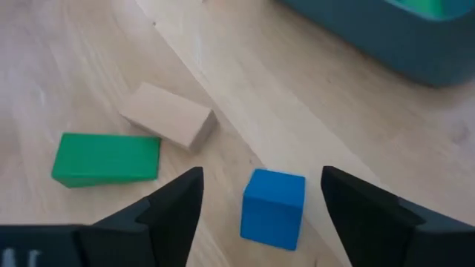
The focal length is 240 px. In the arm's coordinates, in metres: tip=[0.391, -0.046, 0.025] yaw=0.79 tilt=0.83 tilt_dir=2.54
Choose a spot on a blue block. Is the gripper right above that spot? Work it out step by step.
Blue block: pixel (274, 192)
Where the gripper would land: (264, 182)
Offset right in the image ≈ 0.005 m
Offset up in the image ≈ -0.005 m
Image right, in the arm's axes = (cos(yaw), sin(yaw)) = (cos(0.79), sin(0.79)) = (0.704, 0.710)
Image up, in the arm's axes = (-sin(yaw), cos(yaw)) = (-0.710, 0.704)
Move = offset right × image right + offset up × image up = 0.005 × (0.704, 0.710) + (-0.005) × (-0.710, 0.704) = (0.007, 0.000) m
Target = tip + move = (0.391, -0.046) + (0.007, 0.000) = (0.398, -0.046) m
Distance to move = √(0.007² + 0.000²) = 0.007 m
Lined up (within 0.02 m)? 0.007 < 0.02, so yes
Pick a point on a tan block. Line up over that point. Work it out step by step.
Tan block: pixel (171, 116)
Where the gripper would land: (264, 182)
Offset right in the image ≈ -0.060 m
Offset up in the image ≈ 0.048 m
Image right, in the arm's axes = (cos(yaw), sin(yaw)) = (cos(0.79), sin(0.79)) = (0.704, 0.710)
Image up, in the arm's axes = (-sin(yaw), cos(yaw)) = (-0.710, 0.704)
Move = offset right × image right + offset up × image up = -0.060 × (0.704, 0.710) + 0.048 × (-0.710, 0.704) = (-0.076, -0.009) m
Target = tip + move = (0.391, -0.046) + (-0.076, -0.009) = (0.315, -0.055) m
Distance to move = √((-0.076)² + (-0.009)²) = 0.077 m
Lined up before moving (within 0.02 m)? 0.077 ≥ 0.02, so no
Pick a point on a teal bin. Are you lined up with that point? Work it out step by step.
Teal bin: pixel (414, 33)
Where the gripper would land: (264, 182)
Offset right in the image ≈ 0.081 m
Offset up in the image ≈ 0.069 m
Image right, in the arm's axes = (cos(yaw), sin(yaw)) = (cos(0.79), sin(0.79)) = (0.704, 0.710)
Image up, in the arm's axes = (-sin(yaw), cos(yaw)) = (-0.710, 0.704)
Move = offset right × image right + offset up × image up = 0.081 × (0.704, 0.710) + 0.069 × (-0.710, 0.704) = (0.008, 0.106) m
Target = tip + move = (0.391, -0.046) + (0.008, 0.106) = (0.399, 0.060) m
Distance to move = √(0.008² + 0.106²) = 0.106 m
Lined up (within 0.02 m)? 0.106 ≥ 0.02, so no
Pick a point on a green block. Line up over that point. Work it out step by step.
Green block: pixel (99, 159)
Where the gripper would land: (264, 182)
Offset right in the image ≈ -0.101 m
Offset up in the image ≈ 0.020 m
Image right, in the arm's axes = (cos(yaw), sin(yaw)) = (cos(0.79), sin(0.79)) = (0.704, 0.710)
Image up, in the arm's axes = (-sin(yaw), cos(yaw)) = (-0.710, 0.704)
Move = offset right × image right + offset up × image up = -0.101 × (0.704, 0.710) + 0.020 × (-0.710, 0.704) = (-0.085, -0.058) m
Target = tip + move = (0.391, -0.046) + (-0.085, -0.058) = (0.306, -0.104) m
Distance to move = √((-0.085)² + (-0.058)²) = 0.103 m
Lined up before moving (within 0.02 m)? 0.103 ≥ 0.02, so no
